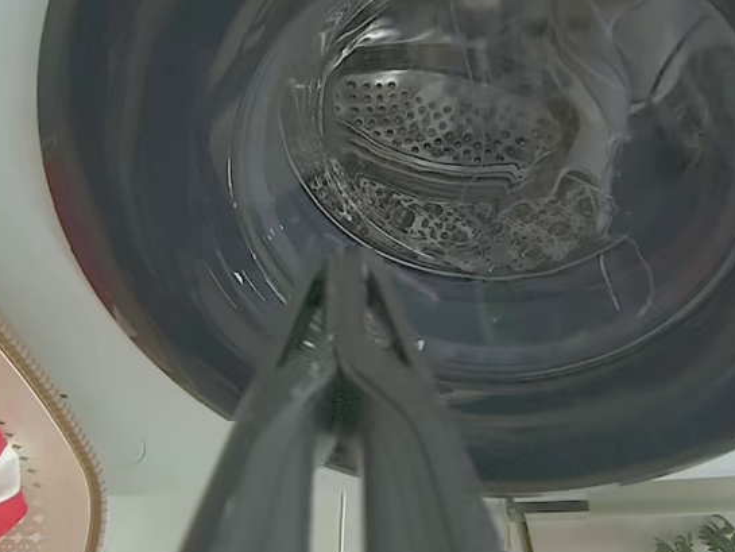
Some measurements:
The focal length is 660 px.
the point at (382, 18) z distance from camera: 40 centimetres.
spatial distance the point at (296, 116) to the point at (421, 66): 9 centimetres.
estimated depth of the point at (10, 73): 41 centimetres.
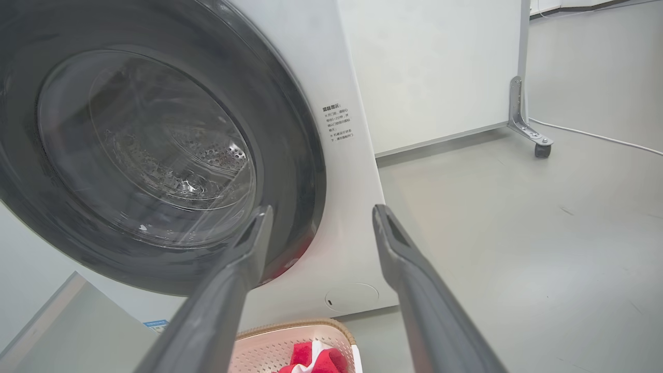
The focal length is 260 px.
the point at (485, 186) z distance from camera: 88 centimetres.
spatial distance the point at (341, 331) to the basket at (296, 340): 11 centimetres.
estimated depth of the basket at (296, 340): 49 centimetres.
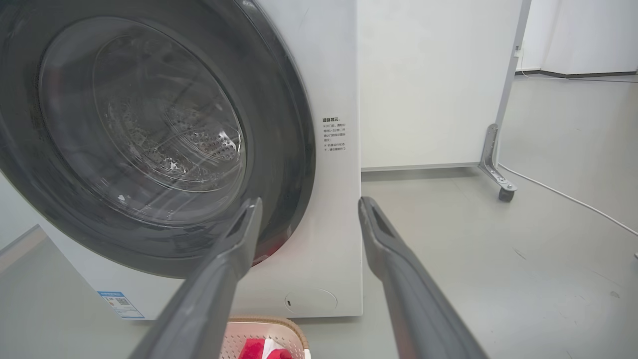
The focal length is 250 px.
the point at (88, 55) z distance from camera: 32 centimetres.
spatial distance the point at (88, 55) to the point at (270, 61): 26 centimetres.
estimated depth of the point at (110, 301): 58 centimetres.
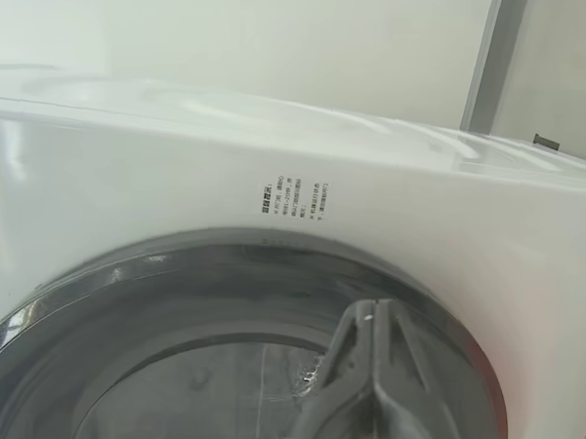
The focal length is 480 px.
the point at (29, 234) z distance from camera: 40 centimetres.
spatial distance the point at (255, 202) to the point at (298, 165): 4 centimetres.
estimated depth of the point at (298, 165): 40 centimetres.
